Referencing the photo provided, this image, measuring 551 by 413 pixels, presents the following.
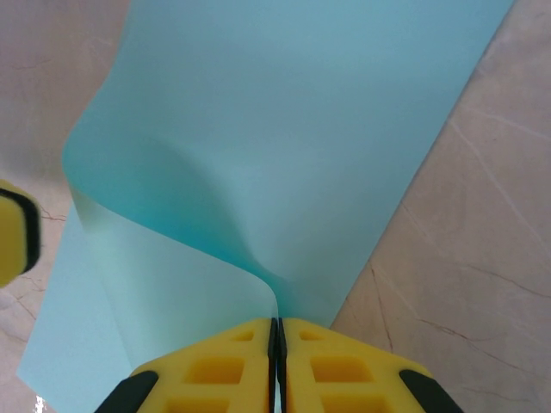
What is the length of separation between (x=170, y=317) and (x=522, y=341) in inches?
3.80

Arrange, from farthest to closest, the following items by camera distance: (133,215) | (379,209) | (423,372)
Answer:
(133,215)
(379,209)
(423,372)

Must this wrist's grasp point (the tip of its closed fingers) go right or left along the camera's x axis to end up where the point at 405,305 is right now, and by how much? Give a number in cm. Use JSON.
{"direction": "right", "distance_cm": 3.2}

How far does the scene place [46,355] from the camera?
0.131 metres

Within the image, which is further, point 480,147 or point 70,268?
point 70,268

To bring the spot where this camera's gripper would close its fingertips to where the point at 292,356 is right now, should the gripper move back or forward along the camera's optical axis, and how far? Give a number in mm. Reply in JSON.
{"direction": "back", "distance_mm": 26}

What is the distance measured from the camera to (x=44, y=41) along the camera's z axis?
0.378ft

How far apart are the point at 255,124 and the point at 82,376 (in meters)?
0.114

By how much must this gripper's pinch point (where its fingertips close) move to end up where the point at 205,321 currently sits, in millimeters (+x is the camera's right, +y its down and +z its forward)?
(-22, 0, 12)

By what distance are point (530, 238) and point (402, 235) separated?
0.088ft

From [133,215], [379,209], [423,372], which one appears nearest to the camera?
[423,372]

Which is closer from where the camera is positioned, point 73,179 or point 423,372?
point 423,372

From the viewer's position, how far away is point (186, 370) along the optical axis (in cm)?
6.4

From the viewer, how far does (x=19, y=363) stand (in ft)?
0.450

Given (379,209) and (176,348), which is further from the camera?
(176,348)

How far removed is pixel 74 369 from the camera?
127mm

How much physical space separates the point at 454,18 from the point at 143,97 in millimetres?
86

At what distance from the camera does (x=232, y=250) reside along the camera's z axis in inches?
3.90

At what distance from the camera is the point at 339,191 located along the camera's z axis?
0.087 m

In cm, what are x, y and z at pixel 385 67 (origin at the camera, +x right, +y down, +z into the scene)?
(2.7, -3.4, 8.1)

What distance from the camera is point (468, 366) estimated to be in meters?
0.081

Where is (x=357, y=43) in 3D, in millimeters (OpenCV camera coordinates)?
(21, -40, 82)

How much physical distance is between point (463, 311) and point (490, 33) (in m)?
0.063

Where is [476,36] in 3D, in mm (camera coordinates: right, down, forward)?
(45, -38, 74)

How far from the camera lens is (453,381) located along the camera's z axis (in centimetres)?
8.3

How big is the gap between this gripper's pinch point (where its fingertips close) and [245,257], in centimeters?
2.3

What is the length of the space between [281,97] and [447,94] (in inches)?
1.56
